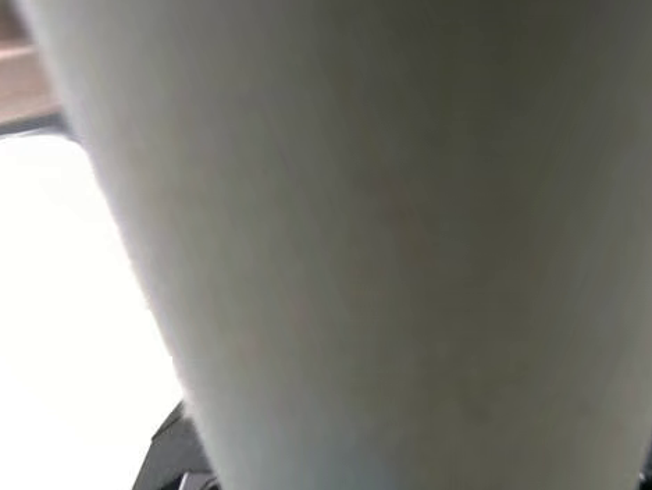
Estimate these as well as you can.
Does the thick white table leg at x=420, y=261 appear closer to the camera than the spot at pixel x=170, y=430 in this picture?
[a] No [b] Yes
b
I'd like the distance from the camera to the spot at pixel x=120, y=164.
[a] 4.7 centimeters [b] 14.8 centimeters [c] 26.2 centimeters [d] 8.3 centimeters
a
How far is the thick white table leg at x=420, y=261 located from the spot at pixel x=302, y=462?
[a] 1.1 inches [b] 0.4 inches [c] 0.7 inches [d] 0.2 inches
a
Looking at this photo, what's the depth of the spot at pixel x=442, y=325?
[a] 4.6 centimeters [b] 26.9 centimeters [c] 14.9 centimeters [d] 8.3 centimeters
a
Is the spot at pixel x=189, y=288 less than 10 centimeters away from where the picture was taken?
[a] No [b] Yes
b
